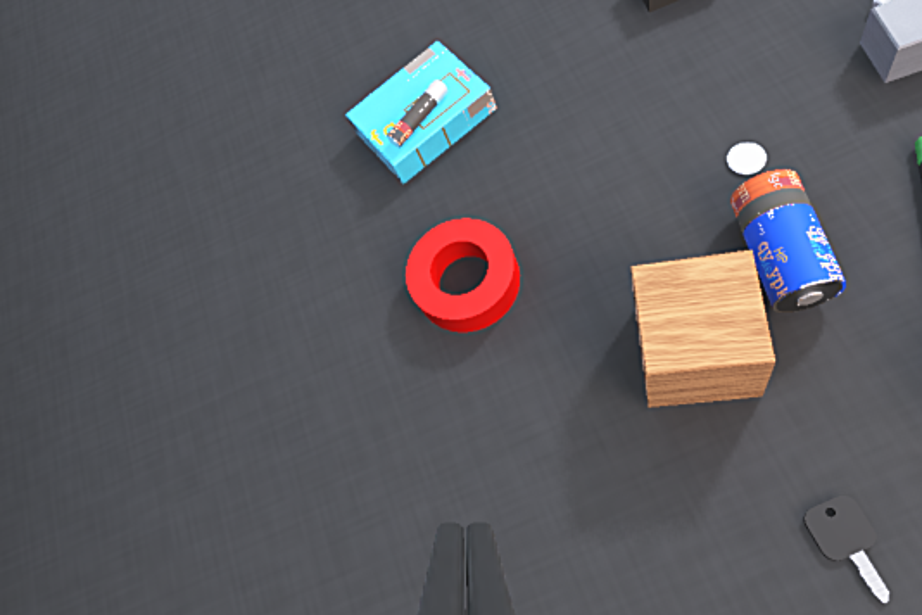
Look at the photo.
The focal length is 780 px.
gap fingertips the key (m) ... 0.273
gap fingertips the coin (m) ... 0.348
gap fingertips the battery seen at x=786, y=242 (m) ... 0.288
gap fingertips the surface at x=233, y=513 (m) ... 0.317
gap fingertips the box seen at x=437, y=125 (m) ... 0.356
